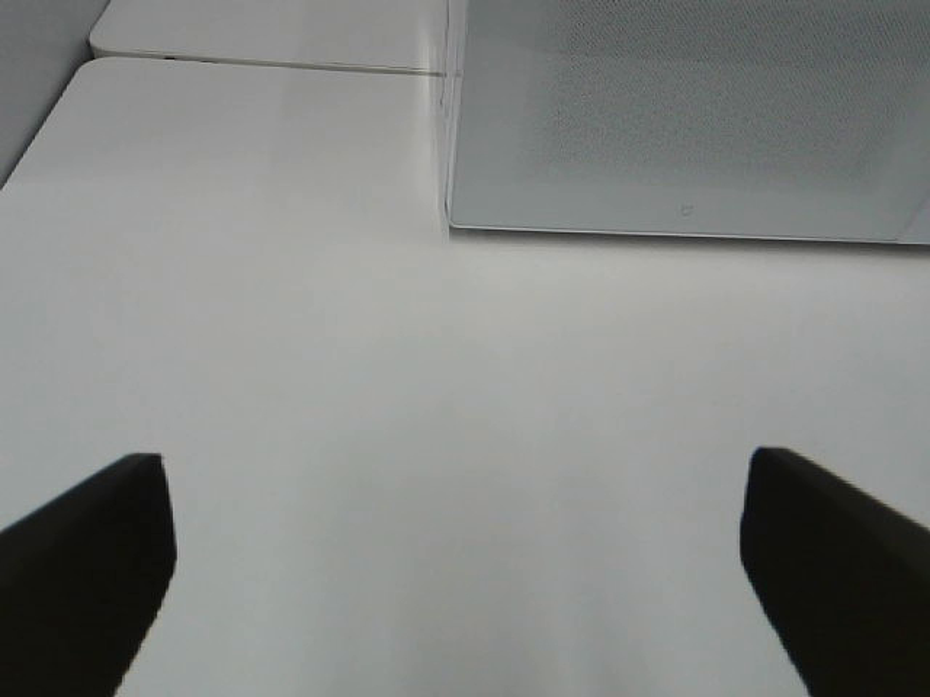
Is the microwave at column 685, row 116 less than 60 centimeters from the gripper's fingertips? yes
